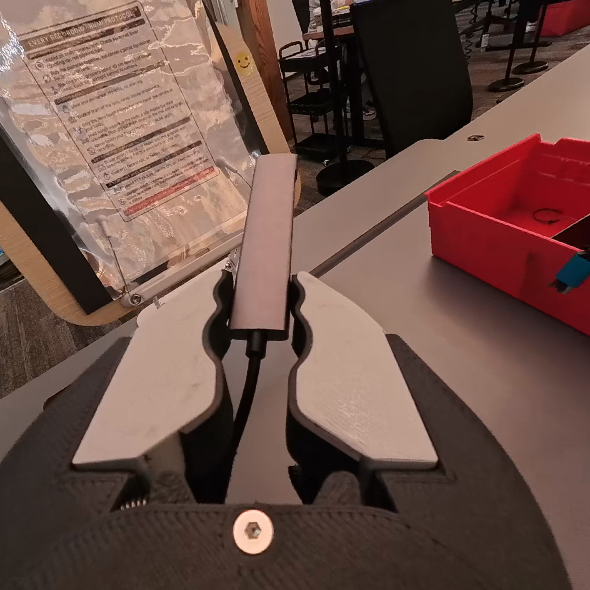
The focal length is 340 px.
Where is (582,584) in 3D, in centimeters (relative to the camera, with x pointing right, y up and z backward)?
(19.5, -20.1, -25.1)

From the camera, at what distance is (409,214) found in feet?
2.04

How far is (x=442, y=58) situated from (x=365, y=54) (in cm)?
33.1

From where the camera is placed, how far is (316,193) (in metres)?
2.27

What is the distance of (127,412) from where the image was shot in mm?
69

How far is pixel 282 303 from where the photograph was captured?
0.12m

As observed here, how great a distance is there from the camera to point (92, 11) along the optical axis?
0.992ft

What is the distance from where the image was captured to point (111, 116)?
12.89 inches

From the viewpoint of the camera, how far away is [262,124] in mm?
420

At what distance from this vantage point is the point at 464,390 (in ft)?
1.20

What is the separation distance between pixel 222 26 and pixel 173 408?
0.46 m

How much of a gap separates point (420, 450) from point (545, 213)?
0.61 m

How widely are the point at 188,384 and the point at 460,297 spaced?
451 mm

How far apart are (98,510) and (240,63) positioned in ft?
1.52

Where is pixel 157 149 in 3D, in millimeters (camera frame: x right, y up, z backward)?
(-154, 159, -357)

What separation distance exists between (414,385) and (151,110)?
39.0 cm

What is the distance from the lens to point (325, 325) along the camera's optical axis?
0.10 meters

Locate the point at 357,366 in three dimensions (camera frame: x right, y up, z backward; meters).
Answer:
(0.015, -0.018, -0.085)
